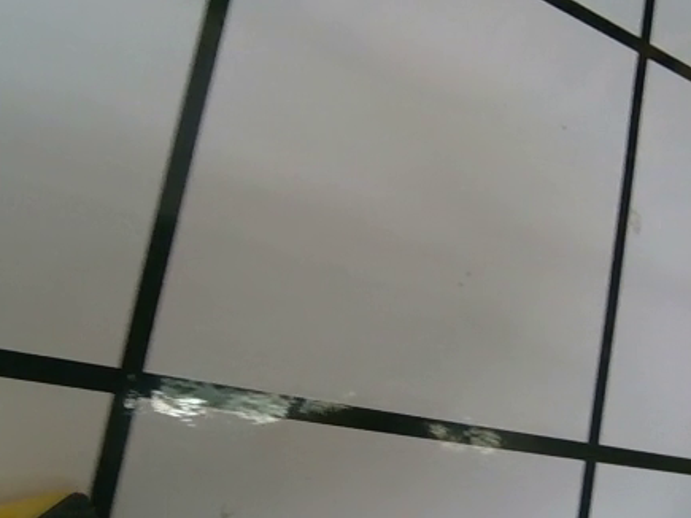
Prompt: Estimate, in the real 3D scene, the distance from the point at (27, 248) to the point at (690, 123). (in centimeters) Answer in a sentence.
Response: The Euclidean distance from the point at (27, 248) to the point at (690, 123) measures 15.4 centimeters.

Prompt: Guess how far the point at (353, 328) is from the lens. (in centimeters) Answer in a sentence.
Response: The point at (353, 328) appears at a camera distance of 11.7 centimeters.

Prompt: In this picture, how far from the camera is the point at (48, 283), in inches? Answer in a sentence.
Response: The point at (48, 283) has a depth from the camera of 3.9 inches.

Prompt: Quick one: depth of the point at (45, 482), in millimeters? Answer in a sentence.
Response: In camera coordinates, the point at (45, 482) has a depth of 95 millimeters.

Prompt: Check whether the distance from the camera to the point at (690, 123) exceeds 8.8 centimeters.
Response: yep

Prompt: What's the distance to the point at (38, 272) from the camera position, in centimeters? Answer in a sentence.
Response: From where the picture was taken, the point at (38, 272) is about 9.8 centimeters away.

